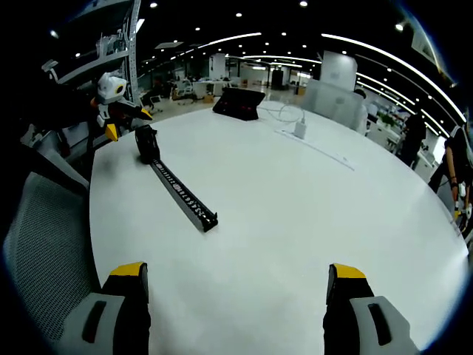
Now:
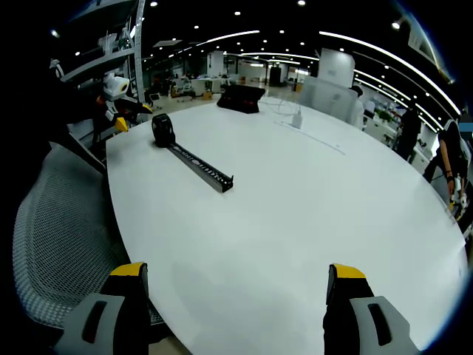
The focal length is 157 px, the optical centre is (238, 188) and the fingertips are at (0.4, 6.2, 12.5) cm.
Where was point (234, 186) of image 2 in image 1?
[220, 221]
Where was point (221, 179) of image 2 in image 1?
[203, 214]
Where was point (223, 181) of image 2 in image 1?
[205, 218]
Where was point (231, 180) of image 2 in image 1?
[215, 216]
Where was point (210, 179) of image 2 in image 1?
[190, 212]
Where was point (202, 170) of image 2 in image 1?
[183, 200]
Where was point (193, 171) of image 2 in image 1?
[173, 199]
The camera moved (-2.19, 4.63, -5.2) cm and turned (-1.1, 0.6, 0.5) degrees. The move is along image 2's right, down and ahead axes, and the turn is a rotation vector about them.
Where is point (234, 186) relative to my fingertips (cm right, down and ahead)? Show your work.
In image 1: (220, 221)
Lens distortion: small
Without the rotation = (220, 221) rotated by (1.1, -0.6, -0.5) degrees = (219, 218)
Disparity in y = 218 - 186 = 32 px
Pixels from centre = 218 - 188 = 30 px
Depth = (focal length * move down - pixels from centre * move ahead) / disparity = (157 * 4.63 - 30 * (-5.2)) / 32 = (726.91 - (-156)) / 32 = 882.91 / 32 = 27.6 cm
Right of the camera: about -0.6 cm
Down from the camera: about -0.5 cm
Offset = (right, down, depth) - fingertips = (-0.6, -0.5, 27.6) - (0.4, 6.2, 12.5) = (-1.0, -6.7, 15.1) cm
Between the fingers? no
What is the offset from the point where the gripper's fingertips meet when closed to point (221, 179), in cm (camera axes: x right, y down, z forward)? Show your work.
In image 1: (203, 214)
Lens distortion: small
Without the rotation = (203, 214) rotated by (1.1, -0.6, -0.5) degrees = (202, 211)
Disparity in y = 211 - 179 = 32 px
Pixels from centre = 211 - 188 = 23 px
Depth = (focal length * move down - pixels from centre * move ahead) / disparity = (157 * 4.63 - 23 * (-5.2)) / 32 = (726.91 - (-119.6)) / 32 = 846.51 / 32 = 26.5 cm
Right of the camera = (x - centre x) * depth / focal length = (221 - 238) * 26.5 / 157 = -2.9 cm
Down from the camera = (y - centre y) * depth / focal length = (179 - 188) * 26.5 / 157 = -1.5 cm
Offset = (right, down, depth) - fingertips = (-2.9, -1.5, 26.5) - (0.4, 6.2, 12.5) = (-3.3, -7.7, 14.0) cm
Between the fingers? no
